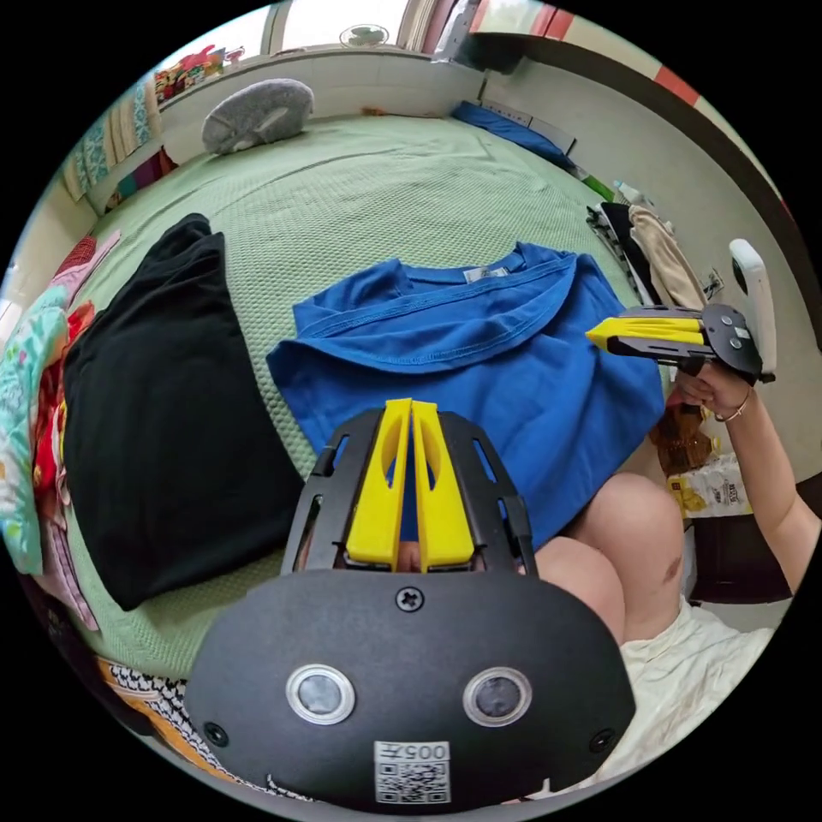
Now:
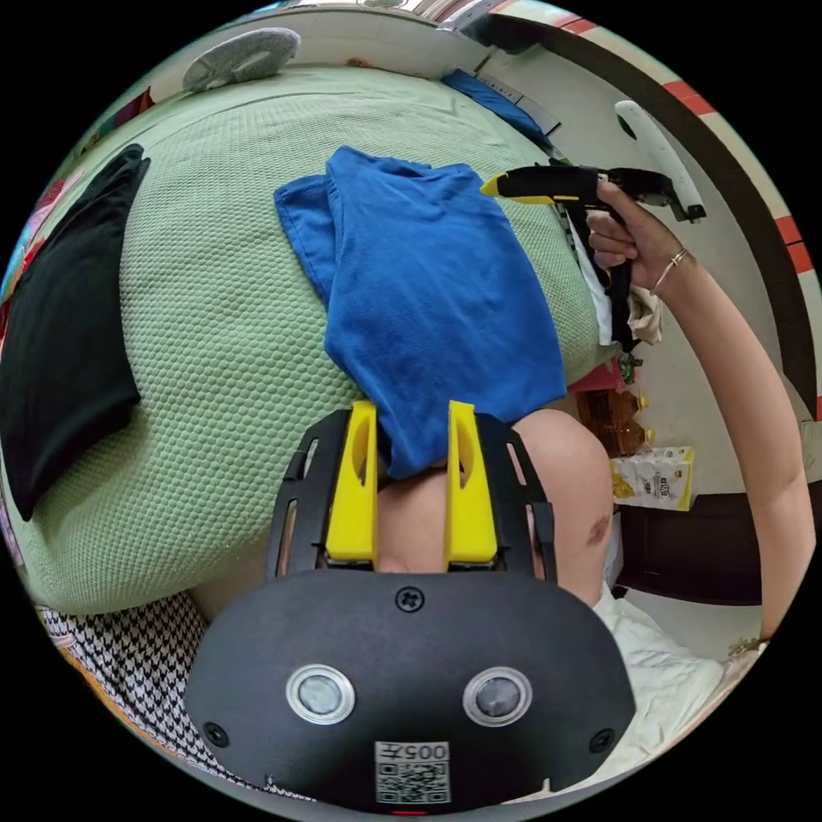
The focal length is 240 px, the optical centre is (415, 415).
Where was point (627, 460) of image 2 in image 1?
[697, 472]
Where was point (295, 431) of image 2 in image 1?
hidden
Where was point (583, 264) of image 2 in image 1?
[647, 305]
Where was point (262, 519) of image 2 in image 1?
hidden
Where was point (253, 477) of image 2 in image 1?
hidden
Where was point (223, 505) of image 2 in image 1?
hidden
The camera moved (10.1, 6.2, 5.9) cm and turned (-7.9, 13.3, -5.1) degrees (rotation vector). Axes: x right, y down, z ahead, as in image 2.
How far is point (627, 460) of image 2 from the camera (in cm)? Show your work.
In image 1: (697, 472)
Lens distortion: too large to triangulate
Depth ≈ 106.2 cm
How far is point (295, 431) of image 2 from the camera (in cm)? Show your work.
In image 1: hidden, so can't triangulate
Depth ≈ 18.4 cm
